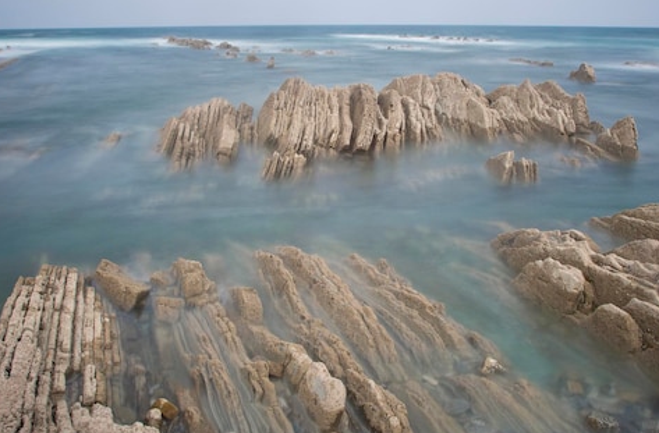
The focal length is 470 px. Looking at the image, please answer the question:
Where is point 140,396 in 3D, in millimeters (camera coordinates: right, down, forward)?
(-2416, 2290, 6354)

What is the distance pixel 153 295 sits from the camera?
8.59m

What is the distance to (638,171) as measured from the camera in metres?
14.5

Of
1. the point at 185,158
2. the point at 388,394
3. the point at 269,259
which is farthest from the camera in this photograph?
the point at 185,158

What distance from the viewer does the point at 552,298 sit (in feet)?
25.8

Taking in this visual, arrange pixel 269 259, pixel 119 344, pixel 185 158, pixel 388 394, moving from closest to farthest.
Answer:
pixel 388 394 < pixel 119 344 < pixel 269 259 < pixel 185 158

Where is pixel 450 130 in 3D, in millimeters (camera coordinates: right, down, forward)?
(4457, -3179, 17066)

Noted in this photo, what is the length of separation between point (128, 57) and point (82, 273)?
50243 mm

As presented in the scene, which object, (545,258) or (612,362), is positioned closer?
(612,362)

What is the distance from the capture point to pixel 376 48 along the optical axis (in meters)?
72.9

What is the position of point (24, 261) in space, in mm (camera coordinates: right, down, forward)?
(-6306, 903, 10251)

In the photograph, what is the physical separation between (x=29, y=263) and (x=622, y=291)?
36.4 ft

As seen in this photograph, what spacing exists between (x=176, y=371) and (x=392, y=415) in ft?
10.1

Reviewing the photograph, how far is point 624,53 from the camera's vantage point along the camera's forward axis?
5987cm

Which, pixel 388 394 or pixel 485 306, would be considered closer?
pixel 388 394

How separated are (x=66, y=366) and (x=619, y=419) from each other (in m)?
6.99

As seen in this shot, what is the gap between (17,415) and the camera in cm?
519

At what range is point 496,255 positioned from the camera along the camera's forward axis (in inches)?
385

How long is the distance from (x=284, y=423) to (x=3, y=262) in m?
7.78

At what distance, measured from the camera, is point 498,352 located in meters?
7.12

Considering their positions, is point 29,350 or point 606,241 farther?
point 606,241

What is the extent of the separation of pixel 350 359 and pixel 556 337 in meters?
3.39

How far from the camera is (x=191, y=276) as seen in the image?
335 inches
